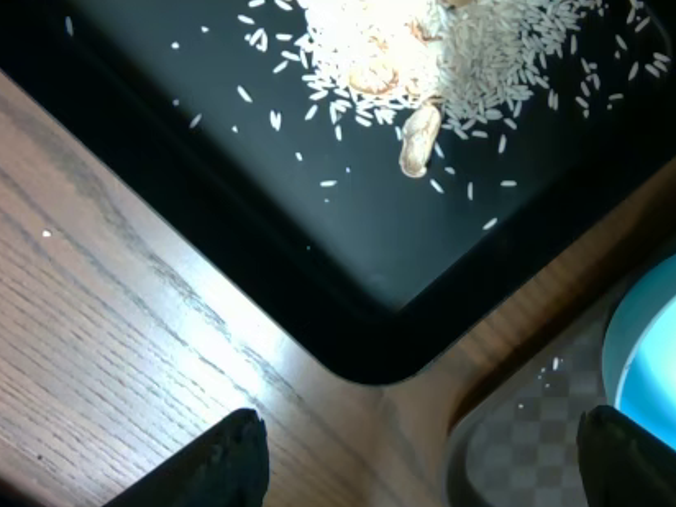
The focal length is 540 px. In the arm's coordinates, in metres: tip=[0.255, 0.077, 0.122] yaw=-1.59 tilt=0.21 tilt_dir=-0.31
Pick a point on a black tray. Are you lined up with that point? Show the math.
Black tray: pixel (376, 271)
Going straight down, the gripper lands at: (398, 249)
Offset right in the image ~ -0.009 m
Offset up in the image ~ -0.010 m
Image right, in the arm's axes = (cos(yaw), sin(yaw)) = (cos(-1.59), sin(-1.59)) = (-0.019, -1.000)
Image up, in the arm's axes = (-sin(yaw), cos(yaw)) = (1.000, -0.019)
Move = offset right * image right + offset up * image up = -0.009 * (-0.019, -1.000) + (-0.010) * (1.000, -0.019) = (-0.010, 0.009) m
Target = tip + move = (0.255, 0.077) + (-0.010, 0.009) = (0.245, 0.086) m
Length of the move = sqrt((-0.010)**2 + 0.009**2) = 0.013 m
Lined up (within 0.02 m)? 0.013 < 0.02, so yes
